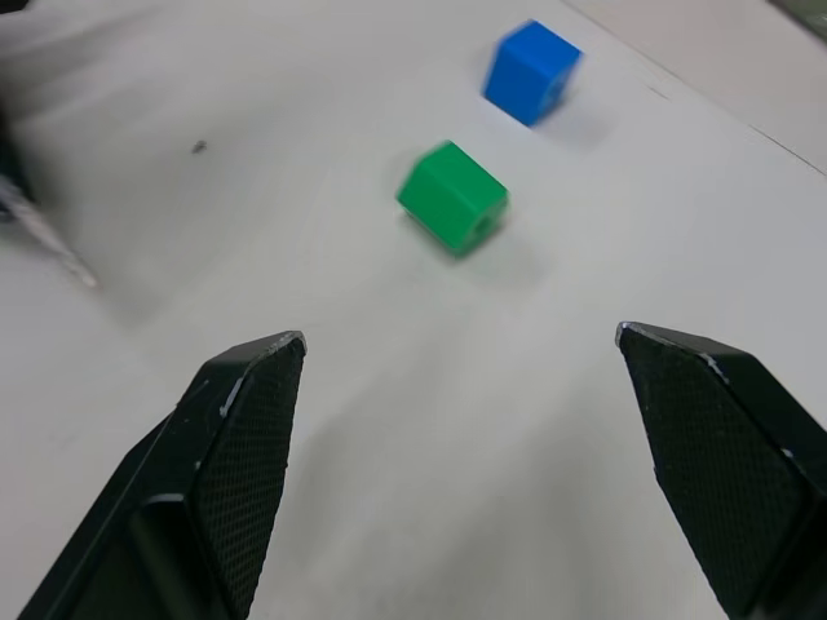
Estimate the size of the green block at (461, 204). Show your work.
True size ~ 3.7 cm
Endpoints: (416, 164), (491, 231)
Size in the image = sqrt((491 - 416)**2 + (231 - 164)**2) = 101 px
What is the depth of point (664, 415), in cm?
8.6
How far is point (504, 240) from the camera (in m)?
0.195
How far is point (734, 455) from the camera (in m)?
0.067
